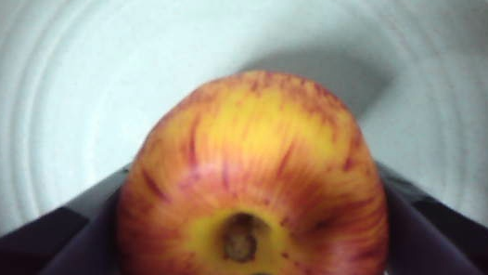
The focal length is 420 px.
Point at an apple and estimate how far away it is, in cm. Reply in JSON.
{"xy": [257, 146], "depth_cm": 8.1}
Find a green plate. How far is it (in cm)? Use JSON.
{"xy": [91, 52], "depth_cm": 15.1}
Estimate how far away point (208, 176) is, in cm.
8.0
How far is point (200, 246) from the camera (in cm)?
8.3
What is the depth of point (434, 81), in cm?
13.8
